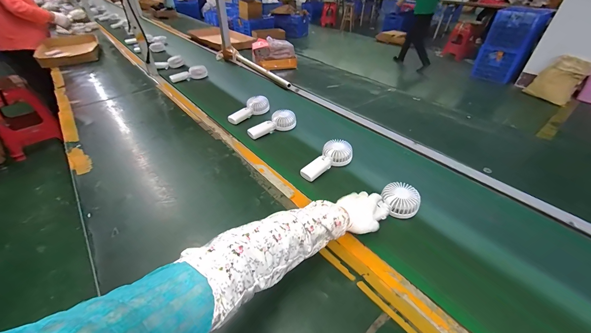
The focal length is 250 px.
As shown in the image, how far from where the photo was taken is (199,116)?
936mm

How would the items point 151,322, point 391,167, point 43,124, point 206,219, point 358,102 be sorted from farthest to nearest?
point 43,124 → point 358,102 → point 391,167 → point 206,219 → point 151,322

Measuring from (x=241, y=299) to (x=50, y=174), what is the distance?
2049 mm

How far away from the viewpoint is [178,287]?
245 mm

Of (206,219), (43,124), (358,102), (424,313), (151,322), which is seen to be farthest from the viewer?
(43,124)

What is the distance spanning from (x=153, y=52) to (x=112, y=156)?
3.693 feet

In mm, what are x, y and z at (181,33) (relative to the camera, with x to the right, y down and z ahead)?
(-887, -1031, 1939)

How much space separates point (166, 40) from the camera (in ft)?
5.74

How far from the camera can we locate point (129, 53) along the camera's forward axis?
5.098 ft

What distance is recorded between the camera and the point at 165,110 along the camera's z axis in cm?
97.5

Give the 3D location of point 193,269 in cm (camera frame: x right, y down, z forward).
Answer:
(-11.1, 11.2, 27.0)

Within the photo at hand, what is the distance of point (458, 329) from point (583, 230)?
0.41 m

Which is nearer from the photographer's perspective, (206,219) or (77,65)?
(206,219)

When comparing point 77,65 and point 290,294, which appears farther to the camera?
point 77,65

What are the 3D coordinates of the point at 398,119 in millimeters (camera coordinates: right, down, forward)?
(388, -178, 939)

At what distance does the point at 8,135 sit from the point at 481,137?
2.47 metres

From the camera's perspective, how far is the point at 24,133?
5.340ft

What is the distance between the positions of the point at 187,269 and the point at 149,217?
0.38 metres

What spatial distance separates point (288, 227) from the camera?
39.4 centimetres

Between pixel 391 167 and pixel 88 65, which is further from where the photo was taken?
pixel 88 65

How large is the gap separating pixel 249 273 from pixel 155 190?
17.29 inches

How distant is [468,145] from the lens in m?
0.92

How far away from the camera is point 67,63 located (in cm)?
132.3
